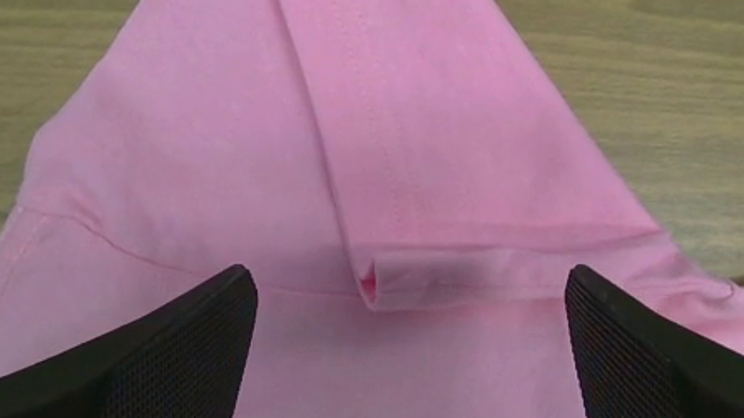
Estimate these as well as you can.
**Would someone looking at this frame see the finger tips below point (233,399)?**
no

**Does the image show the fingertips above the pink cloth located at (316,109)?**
no

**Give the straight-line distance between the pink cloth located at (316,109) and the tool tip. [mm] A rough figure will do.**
66

